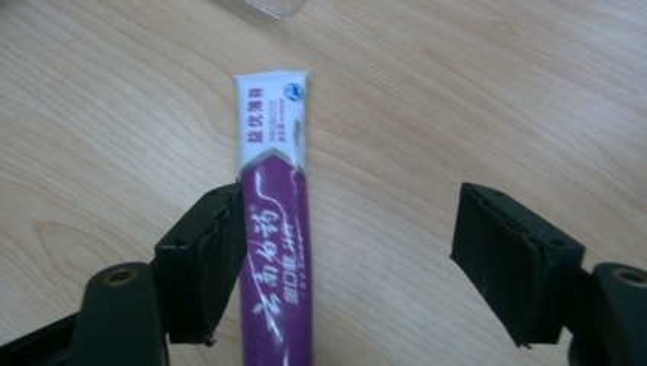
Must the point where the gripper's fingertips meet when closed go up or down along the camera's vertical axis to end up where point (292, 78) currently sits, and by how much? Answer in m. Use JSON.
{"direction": "up", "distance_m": 0.069}

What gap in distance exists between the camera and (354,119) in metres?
0.206

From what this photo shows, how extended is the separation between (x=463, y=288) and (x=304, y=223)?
91mm

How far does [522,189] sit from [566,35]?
141 millimetres

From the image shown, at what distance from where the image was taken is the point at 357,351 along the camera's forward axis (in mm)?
159

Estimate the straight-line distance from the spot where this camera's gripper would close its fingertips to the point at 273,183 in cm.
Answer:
6.3

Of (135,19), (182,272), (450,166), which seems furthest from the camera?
(135,19)

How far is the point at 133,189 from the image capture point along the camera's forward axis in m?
0.179

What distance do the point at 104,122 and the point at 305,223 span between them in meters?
0.134

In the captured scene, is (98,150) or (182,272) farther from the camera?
(98,150)

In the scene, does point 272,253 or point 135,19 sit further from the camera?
point 135,19

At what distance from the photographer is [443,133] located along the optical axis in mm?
208

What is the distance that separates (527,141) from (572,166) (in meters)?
0.032

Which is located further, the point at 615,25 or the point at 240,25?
the point at 615,25

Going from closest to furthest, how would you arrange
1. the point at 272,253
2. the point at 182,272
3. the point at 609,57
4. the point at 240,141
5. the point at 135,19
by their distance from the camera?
the point at 182,272 < the point at 272,253 < the point at 240,141 < the point at 135,19 < the point at 609,57

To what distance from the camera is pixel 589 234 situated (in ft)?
0.628

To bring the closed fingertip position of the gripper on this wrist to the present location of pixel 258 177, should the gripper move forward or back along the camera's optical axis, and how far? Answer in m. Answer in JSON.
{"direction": "forward", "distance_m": 0.054}

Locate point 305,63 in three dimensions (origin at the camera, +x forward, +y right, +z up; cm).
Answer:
(21.9, -1.1, 7.9)

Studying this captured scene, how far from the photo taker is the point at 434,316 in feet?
0.551

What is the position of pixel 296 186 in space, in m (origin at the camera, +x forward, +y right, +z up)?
(0.169, -0.013, -0.002)

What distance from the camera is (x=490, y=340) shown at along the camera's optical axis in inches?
6.52

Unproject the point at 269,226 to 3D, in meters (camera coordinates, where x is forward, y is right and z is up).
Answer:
(0.158, -0.025, -0.021)

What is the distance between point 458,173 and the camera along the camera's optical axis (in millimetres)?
199

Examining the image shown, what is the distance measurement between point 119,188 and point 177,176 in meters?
0.031

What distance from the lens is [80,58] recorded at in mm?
207

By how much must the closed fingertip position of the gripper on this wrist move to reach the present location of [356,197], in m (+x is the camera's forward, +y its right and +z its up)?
(0.076, 0.010, -0.002)

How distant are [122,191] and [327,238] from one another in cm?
11.3
